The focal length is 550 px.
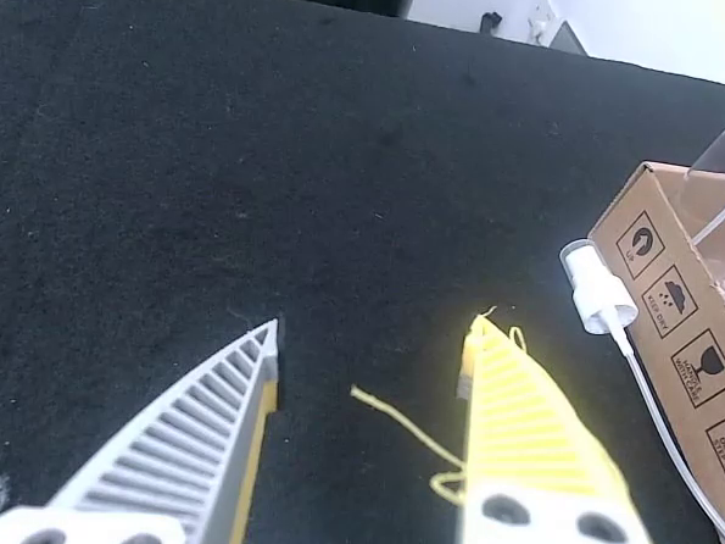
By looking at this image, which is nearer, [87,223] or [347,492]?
[347,492]

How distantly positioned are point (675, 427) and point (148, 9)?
1.187 feet

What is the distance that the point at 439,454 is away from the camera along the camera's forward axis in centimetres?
20.2

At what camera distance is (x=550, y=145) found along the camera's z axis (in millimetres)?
337

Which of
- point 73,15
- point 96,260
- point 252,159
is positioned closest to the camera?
point 96,260

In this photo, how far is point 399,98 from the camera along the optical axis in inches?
13.25

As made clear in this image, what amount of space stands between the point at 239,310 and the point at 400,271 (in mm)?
74

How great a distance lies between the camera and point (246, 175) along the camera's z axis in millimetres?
268

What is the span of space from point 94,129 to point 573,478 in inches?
10.28

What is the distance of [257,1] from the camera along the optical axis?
0.37m

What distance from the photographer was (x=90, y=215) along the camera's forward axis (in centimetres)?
23.4

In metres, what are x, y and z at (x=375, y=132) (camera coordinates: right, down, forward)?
(0.008, -0.079, 0.310)

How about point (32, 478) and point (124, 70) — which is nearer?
point (32, 478)

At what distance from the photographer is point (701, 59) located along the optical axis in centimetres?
95.6

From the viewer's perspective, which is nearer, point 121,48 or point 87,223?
point 87,223

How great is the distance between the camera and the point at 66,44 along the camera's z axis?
0.30 metres

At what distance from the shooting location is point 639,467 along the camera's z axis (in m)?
0.22

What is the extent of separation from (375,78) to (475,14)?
1.36 metres

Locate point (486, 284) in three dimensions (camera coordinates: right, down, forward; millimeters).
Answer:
(57, 6, 257)

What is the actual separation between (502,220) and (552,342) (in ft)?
0.23

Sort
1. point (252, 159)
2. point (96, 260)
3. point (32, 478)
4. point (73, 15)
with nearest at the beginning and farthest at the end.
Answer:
point (32, 478) < point (96, 260) < point (252, 159) < point (73, 15)

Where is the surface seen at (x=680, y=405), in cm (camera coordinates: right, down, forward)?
(12.5, 5.2, 22.3)

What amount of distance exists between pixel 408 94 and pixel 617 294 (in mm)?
173
